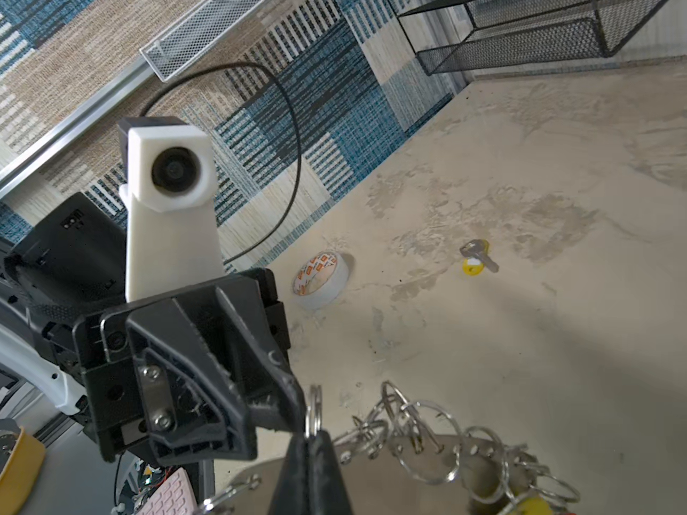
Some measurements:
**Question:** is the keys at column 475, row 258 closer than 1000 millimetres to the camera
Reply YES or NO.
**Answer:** YES

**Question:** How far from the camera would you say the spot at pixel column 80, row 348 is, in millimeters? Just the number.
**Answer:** 157

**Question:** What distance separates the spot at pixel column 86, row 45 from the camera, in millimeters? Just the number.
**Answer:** 533

